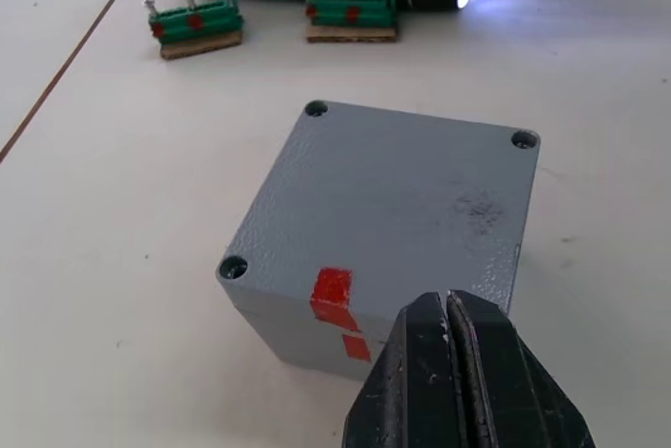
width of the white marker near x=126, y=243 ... Not visible
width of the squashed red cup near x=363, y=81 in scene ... Not in frame
